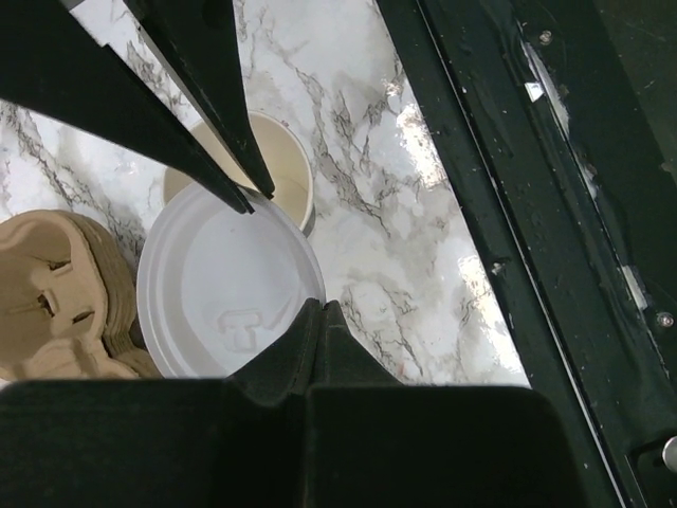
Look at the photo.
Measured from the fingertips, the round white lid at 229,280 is 4.4cm away.
